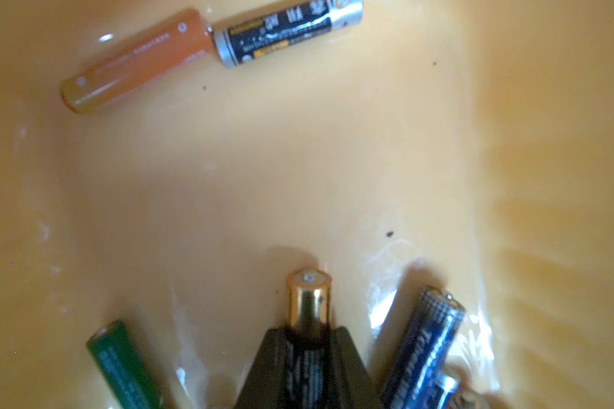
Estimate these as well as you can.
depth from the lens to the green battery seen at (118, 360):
91 millimetres.
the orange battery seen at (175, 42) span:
44 millimetres.
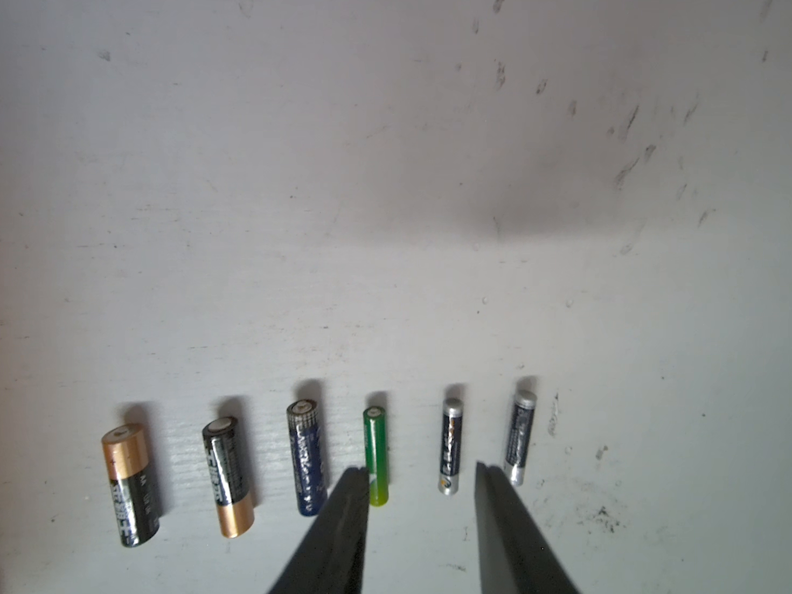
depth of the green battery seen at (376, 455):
164 millimetres.
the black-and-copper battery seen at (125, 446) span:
50 millimetres.
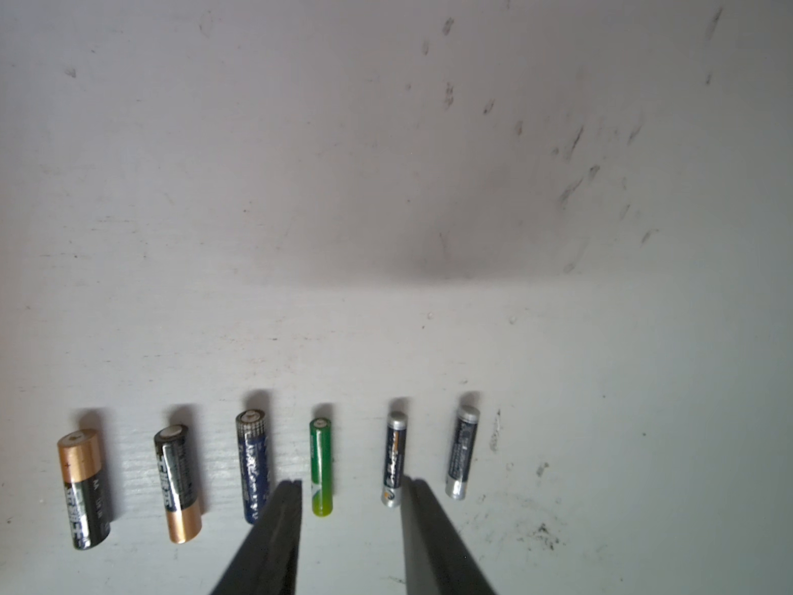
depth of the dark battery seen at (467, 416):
161 millimetres.
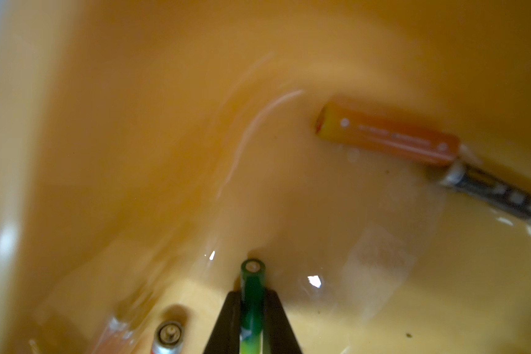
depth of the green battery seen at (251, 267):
85 millimetres.
